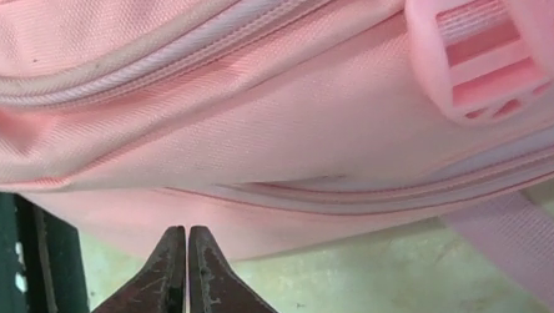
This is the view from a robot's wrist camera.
1. What's the z-distance of the spot at <187, 212> from the camera, in m? Round it.
0.17
2. Please report the distance between the lens and the spot at <238, 129>. (in m) Round it.
0.13
3. What's the camera depth reading for the spot at <305, 166>, in m? Round it.
0.13
